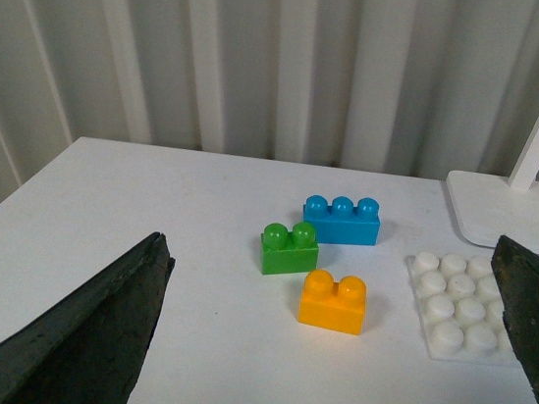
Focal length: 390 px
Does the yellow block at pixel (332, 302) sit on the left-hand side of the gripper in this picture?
no

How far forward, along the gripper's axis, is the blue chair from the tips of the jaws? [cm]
not in the image

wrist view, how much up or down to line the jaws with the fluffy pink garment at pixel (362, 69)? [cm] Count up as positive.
can't see any fluffy pink garment

